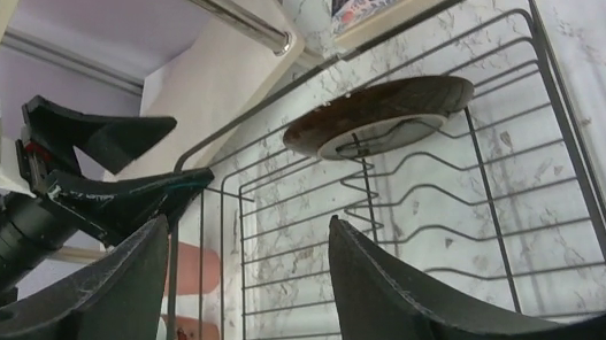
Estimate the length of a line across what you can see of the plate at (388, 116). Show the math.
Actual size: about 15.1 cm
Edge pixels: (286, 145), (472, 92)
Size in the image = sqrt((472 - 286)^2 + (145 - 92)^2) = 193 px
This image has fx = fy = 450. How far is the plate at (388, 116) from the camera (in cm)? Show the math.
Depth = focal length * actual size / size in the image = 450 * 15.1 / 193 = 35.2 cm
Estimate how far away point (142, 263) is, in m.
0.113
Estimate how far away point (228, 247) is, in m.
0.618
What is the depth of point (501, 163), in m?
0.375
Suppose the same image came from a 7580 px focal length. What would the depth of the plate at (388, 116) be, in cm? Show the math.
Depth = focal length * actual size / size in the image = 7580 * 15.1 / 193 = 593.0 cm
